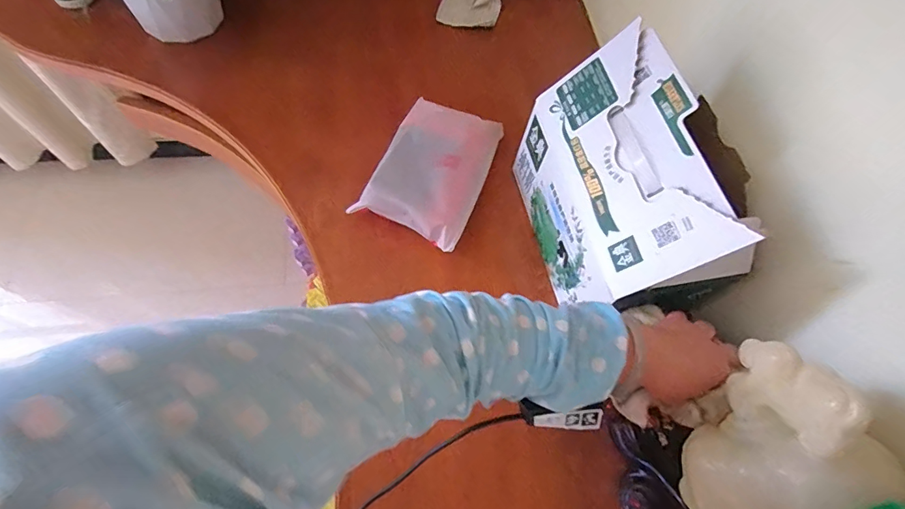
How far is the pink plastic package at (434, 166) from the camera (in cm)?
64.2
